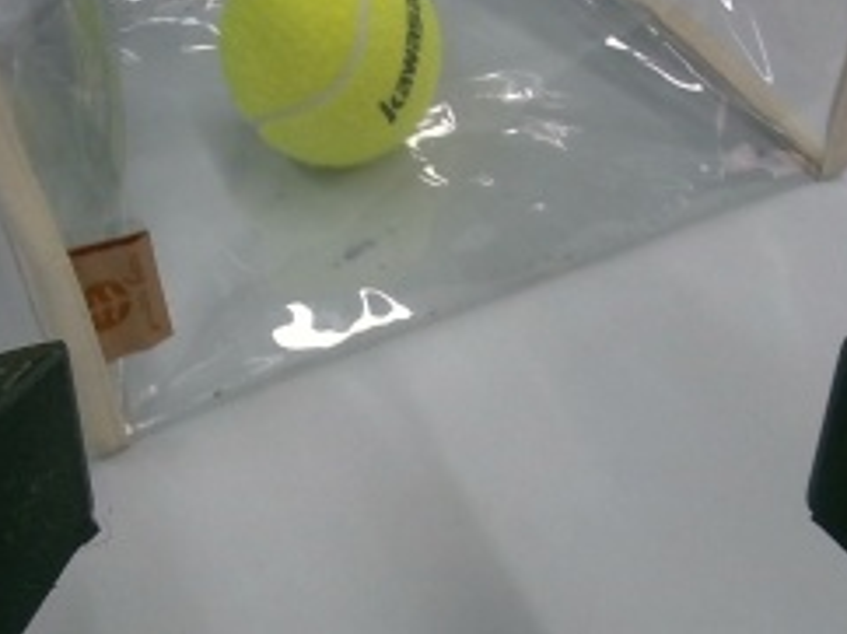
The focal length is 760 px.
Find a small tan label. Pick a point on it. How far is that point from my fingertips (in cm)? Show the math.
Where the fingertips would meet: pixel (454, 429), depth ~ 11.2 cm
Small tan label: pixel (120, 288), depth ~ 16.6 cm
Ahead = object depth - fingertip depth = 16.6 - 11.2 = 5.4 cm
Right of the fingertips ~ -6.8 cm
Down from the fingertips ~ -2.7 cm
Straight-line distance = sqrt(ahead**2 + right**2 + down**2) = sqrt(5.4**2 + (-6.8)**2 + (-2.7)**2) = 9.1 cm
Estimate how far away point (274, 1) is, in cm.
21.0
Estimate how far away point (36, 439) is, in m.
0.080
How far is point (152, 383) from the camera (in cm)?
20.7
